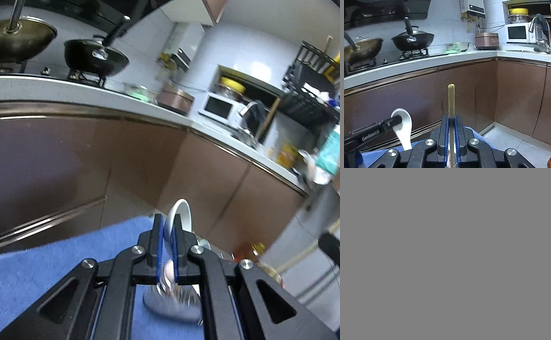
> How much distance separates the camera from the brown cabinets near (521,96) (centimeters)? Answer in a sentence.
Relative to the camera, the brown cabinets near (521,96) sits at a depth of 87.0 centimeters.
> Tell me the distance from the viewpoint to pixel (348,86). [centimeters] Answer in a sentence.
Along the camera's viewing axis, pixel (348,86) is 39.7 centimeters out.
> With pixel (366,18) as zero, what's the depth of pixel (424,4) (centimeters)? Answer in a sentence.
The depth gap between pixel (366,18) and the farther pixel (424,4) is 19.3 centimeters.
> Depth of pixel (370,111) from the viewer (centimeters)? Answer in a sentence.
From the viewpoint of this photo, pixel (370,111) is 48.3 centimeters away.
